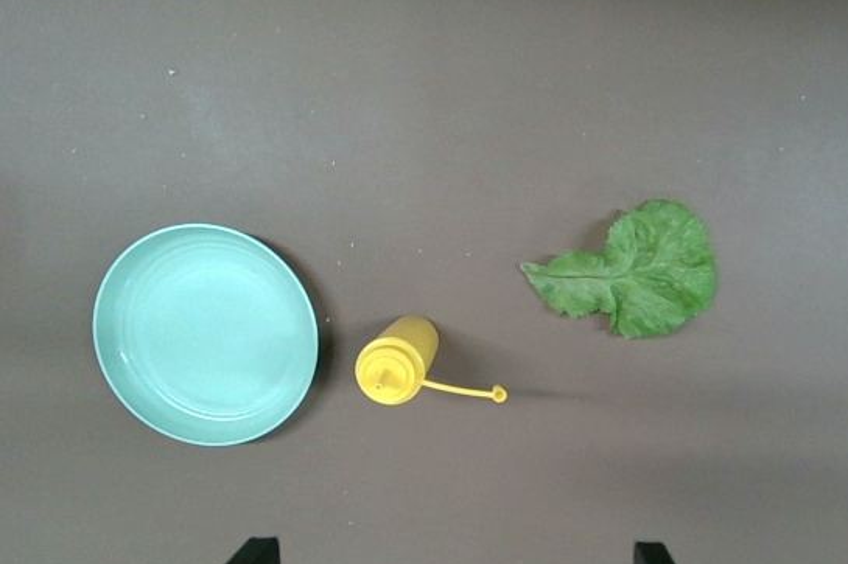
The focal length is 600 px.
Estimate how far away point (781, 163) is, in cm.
52.1
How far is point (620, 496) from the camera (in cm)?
57.4
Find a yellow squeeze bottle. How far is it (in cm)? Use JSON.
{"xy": [395, 361], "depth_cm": 40.2}
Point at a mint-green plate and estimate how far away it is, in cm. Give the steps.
Location: (206, 327)
Endpoints: (123, 252), (287, 416)
Size in the image = √((287 - 123)² + (416 - 252)²) = 232 px
Physical size ≈ 19.8 cm
Depth = focal length · physical size / size in the image = 600 · 19.8 / 232 = 51.2 cm
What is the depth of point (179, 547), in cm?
58.6
